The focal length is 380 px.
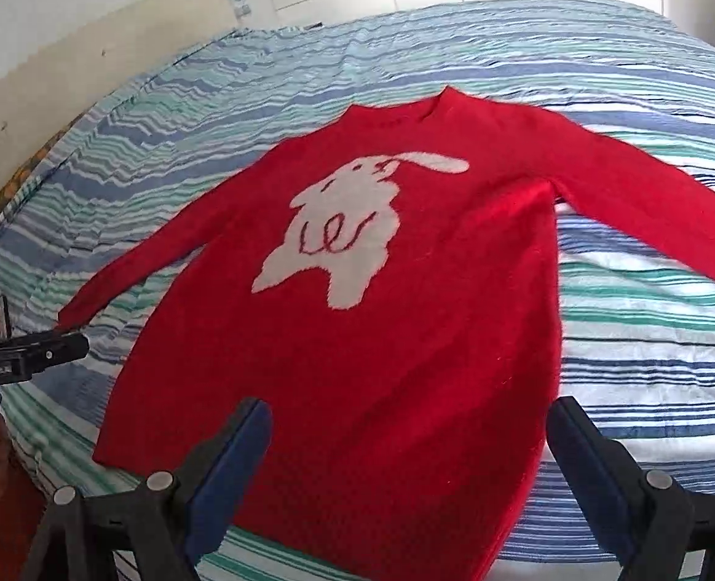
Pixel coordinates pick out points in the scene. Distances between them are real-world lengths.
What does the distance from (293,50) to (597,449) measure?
4.708 ft

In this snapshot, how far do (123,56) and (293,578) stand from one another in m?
1.467

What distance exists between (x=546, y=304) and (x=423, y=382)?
0.094 metres

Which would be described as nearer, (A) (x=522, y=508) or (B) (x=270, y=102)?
(A) (x=522, y=508)

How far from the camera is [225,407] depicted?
0.241 meters

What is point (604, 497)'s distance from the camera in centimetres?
6.3

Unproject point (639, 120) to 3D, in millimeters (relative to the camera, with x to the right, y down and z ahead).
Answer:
(322, -205, 317)

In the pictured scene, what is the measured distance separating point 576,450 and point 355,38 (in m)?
1.285

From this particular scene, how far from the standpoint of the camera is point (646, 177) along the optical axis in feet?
0.845

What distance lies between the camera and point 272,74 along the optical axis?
3.152ft

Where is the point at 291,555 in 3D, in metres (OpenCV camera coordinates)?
(-0.040, 0.141, 0.164)

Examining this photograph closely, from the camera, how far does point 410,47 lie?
0.768 metres

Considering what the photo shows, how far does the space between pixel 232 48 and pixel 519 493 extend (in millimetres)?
1596

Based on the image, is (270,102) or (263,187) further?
(270,102)

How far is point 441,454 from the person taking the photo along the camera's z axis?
7.20 inches

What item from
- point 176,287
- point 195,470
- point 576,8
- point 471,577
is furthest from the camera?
point 576,8

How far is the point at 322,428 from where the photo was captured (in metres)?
0.213

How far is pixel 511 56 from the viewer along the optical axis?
557mm

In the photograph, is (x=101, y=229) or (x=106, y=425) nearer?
(x=106, y=425)

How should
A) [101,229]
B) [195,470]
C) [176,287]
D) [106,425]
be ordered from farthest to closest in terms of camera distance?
[101,229] > [176,287] > [106,425] > [195,470]

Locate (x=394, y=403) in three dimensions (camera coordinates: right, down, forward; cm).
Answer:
(2.1, 6.5, 21.2)

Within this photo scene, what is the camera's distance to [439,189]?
0.331 m

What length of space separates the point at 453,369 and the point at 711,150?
0.378 m
